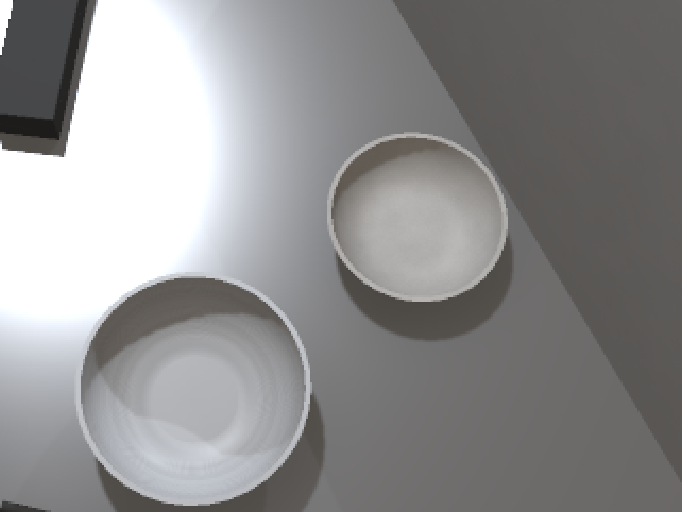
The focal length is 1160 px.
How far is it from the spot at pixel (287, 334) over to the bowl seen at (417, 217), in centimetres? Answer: 12.1
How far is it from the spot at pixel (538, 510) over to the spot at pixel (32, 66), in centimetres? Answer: 40.0
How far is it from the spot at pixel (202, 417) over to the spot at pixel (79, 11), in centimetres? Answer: 27.3
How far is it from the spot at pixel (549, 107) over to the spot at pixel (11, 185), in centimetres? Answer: 59.0
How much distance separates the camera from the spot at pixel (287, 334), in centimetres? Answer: 66.1
